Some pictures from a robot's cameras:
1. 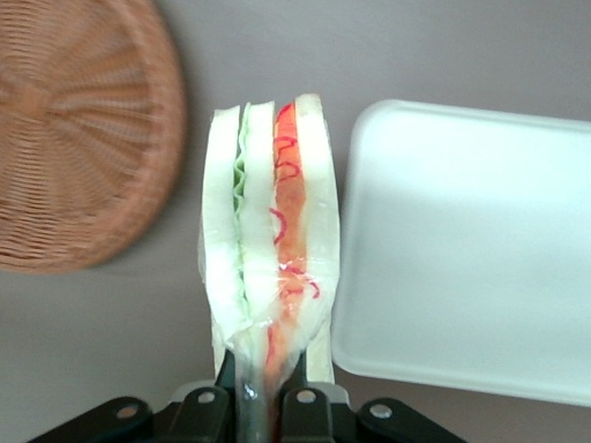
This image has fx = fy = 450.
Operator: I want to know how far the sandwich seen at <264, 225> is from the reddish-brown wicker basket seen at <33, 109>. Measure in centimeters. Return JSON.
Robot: {"result_cm": 35}
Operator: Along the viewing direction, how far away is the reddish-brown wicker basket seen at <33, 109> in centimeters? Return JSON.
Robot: {"result_cm": 40}
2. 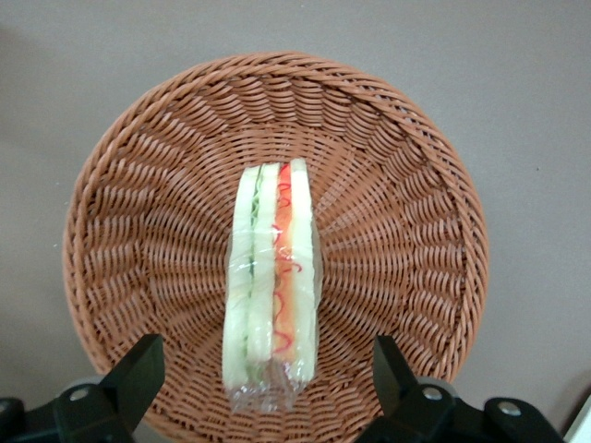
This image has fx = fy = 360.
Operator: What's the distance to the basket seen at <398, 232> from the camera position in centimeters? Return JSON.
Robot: {"result_cm": 28}
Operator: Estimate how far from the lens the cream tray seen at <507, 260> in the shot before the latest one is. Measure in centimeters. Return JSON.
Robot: {"result_cm": 41}
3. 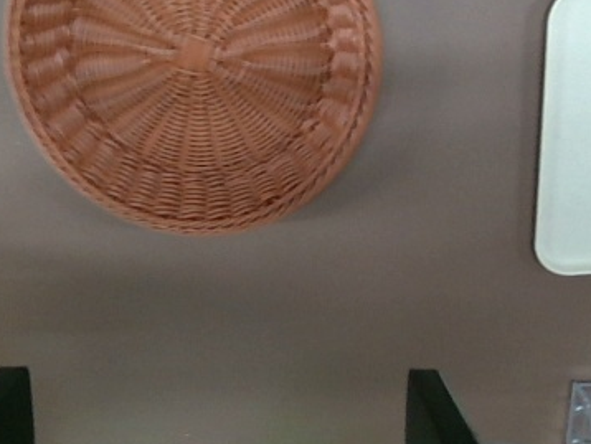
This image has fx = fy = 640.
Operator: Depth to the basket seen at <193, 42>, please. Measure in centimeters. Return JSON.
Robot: {"result_cm": 52}
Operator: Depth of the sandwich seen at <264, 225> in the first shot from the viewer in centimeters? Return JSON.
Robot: {"result_cm": 15}
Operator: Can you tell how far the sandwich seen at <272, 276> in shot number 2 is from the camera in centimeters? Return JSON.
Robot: {"result_cm": 19}
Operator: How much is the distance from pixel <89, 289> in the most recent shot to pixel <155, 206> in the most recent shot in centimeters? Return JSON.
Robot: {"result_cm": 14}
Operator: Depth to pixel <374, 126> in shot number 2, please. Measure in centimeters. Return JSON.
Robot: {"result_cm": 25}
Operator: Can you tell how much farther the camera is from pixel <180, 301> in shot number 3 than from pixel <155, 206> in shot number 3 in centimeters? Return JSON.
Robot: {"result_cm": 9}
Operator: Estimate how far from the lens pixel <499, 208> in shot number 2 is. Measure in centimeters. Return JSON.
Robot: {"result_cm": 29}
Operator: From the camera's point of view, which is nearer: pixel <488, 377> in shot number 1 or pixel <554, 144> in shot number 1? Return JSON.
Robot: {"result": "pixel <554, 144> in shot number 1"}
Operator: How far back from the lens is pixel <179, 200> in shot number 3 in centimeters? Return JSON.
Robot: {"result_cm": 55}
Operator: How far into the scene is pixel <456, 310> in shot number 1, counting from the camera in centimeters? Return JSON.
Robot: {"result_cm": 43}
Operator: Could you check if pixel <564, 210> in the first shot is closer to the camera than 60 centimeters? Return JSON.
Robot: {"result": true}
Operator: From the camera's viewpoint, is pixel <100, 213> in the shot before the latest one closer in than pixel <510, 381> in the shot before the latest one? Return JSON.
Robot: {"result": true}
